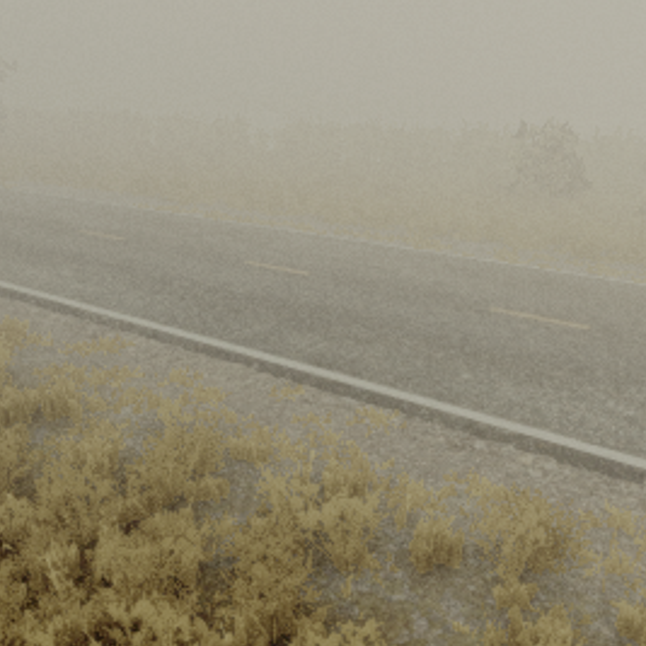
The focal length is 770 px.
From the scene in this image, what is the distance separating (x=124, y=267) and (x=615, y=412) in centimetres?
929

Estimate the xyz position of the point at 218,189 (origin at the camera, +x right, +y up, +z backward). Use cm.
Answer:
(-347, 430, -2521)

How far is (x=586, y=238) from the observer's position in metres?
17.4

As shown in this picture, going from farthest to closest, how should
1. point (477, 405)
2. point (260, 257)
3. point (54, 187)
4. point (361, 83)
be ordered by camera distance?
point (361, 83) > point (54, 187) > point (260, 257) > point (477, 405)

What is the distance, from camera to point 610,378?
998cm

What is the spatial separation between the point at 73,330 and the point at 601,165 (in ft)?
76.9

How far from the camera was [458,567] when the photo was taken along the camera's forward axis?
646 centimetres

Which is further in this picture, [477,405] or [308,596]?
[477,405]

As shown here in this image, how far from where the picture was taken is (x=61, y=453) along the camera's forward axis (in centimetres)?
810

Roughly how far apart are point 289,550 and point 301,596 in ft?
1.54

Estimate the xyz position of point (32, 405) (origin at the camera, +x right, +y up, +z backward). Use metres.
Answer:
(-3.50, -0.98, -8.93)

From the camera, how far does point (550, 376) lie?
10.0 metres

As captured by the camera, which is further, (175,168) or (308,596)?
(175,168)

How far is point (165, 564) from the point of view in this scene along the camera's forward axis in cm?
577

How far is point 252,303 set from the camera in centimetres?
1266

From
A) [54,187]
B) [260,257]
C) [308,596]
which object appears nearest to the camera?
[308,596]

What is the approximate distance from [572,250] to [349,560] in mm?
12645

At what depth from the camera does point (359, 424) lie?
29.6 feet

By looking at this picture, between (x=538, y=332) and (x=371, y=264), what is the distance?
4471 millimetres

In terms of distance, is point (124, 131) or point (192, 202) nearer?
point (192, 202)

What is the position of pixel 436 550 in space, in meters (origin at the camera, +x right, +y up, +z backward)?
(0.93, -1.91, -6.51)
